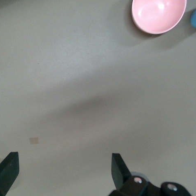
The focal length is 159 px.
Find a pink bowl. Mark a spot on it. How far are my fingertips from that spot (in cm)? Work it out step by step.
Where the fingertips would meet: pixel (66, 156), depth ≈ 16.4 cm
Pink bowl: pixel (158, 14), depth ≈ 44.3 cm
Ahead = object depth − fingertip depth = 44.3 − 16.4 = 27.9 cm
Right of the fingertips ≈ 24.2 cm
Down from the fingertips ≈ -29.7 cm
Total distance = √(ahead² + right² + down²) = √(27.9² + 24.2² + (-29.7)²) = 47.4 cm
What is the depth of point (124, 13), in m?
0.457
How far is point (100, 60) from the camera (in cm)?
48.6
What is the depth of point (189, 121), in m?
0.514
